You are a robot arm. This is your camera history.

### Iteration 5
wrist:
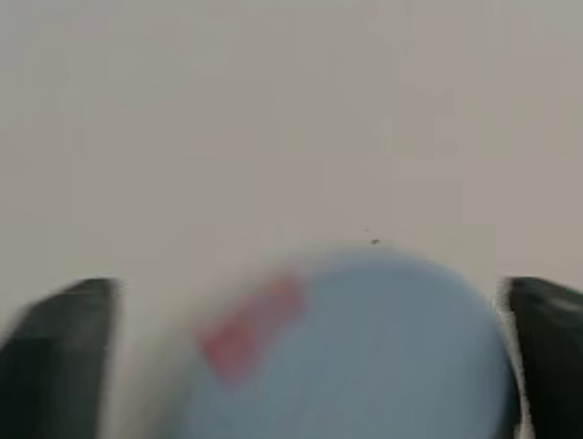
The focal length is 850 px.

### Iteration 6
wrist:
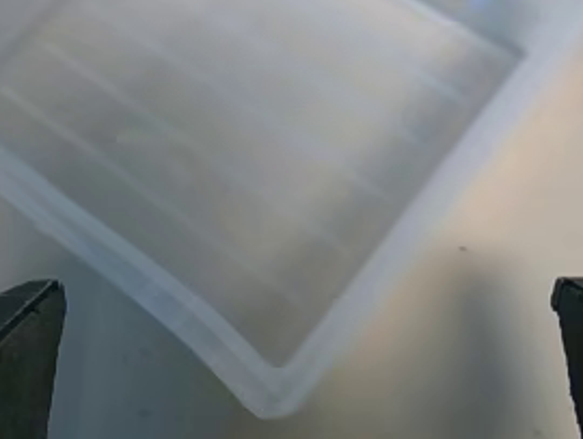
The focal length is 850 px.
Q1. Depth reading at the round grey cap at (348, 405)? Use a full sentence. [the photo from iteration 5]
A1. From where the picture was taken, the round grey cap at (348, 405) is about 4.3 inches away.


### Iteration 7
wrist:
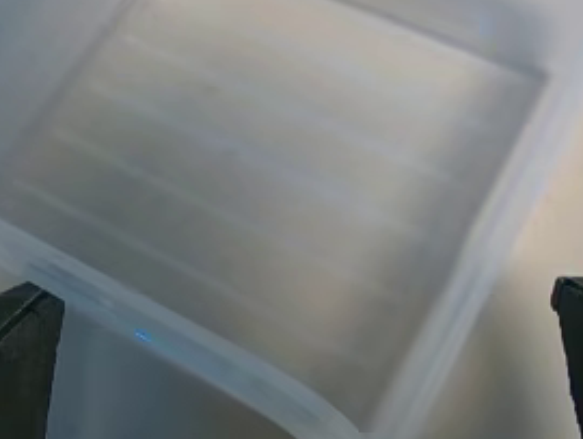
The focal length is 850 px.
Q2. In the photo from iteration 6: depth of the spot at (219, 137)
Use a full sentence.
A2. The estimated depth of the spot at (219, 137) from the camera is 7.1 inches.

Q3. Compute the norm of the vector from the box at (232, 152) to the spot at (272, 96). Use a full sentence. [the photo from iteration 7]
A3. The 3D distance between the box at (232, 152) and the spot at (272, 96) comes to 0.7 inches.


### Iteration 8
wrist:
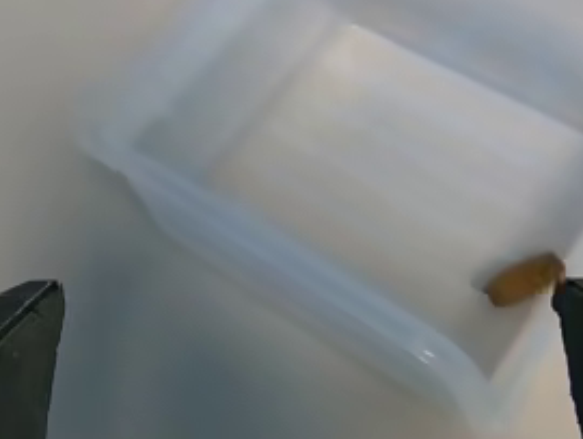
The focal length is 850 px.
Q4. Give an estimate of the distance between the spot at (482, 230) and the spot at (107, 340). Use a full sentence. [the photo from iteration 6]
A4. Measured point to point, the spot at (482, 230) and the spot at (107, 340) are 3.0 inches apart.

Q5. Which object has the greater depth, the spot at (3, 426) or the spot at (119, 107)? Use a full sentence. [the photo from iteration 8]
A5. Of the spot at (3, 426) and the spot at (119, 107), the more remote from the camera is the spot at (119, 107).

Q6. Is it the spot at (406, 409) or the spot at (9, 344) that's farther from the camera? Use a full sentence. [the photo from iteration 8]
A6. Comparing the spot at (406, 409) with the spot at (9, 344), the object at greater depth is the spot at (406, 409).

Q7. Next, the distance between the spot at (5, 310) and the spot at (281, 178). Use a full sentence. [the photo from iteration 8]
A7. The 3D distance between the spot at (5, 310) and the spot at (281, 178) comes to 5.1 inches.

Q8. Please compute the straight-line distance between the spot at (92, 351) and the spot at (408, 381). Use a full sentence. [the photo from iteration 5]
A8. A string stretched from the spot at (92, 351) to the spot at (408, 381) would measure 1.6 inches.

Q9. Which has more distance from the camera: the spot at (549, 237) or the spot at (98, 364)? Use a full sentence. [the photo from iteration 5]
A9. Between the spot at (98, 364) and the spot at (549, 237), the greater distance from the camera belongs to the spot at (549, 237).

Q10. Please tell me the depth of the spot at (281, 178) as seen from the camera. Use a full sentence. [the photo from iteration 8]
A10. The z-distance from the camera to the spot at (281, 178) is 9.0 inches.

